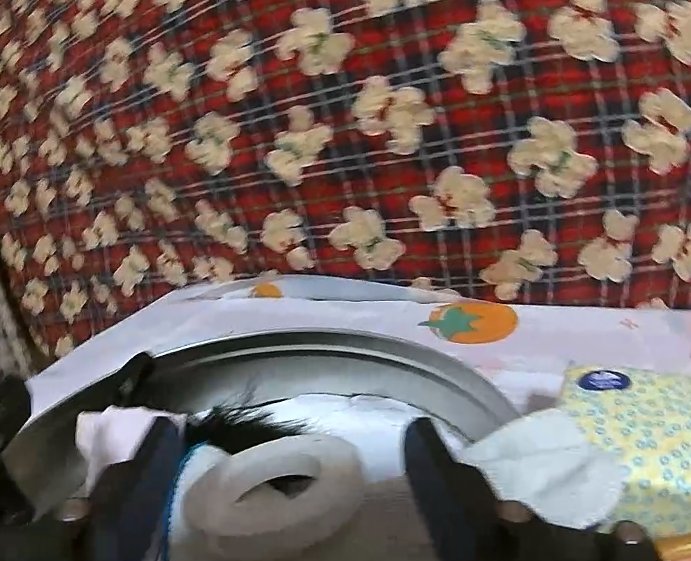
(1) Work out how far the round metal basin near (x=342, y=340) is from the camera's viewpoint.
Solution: 26.5cm
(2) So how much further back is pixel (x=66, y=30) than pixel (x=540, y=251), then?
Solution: 9.6cm
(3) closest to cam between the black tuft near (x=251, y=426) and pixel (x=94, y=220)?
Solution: The black tuft near (x=251, y=426)
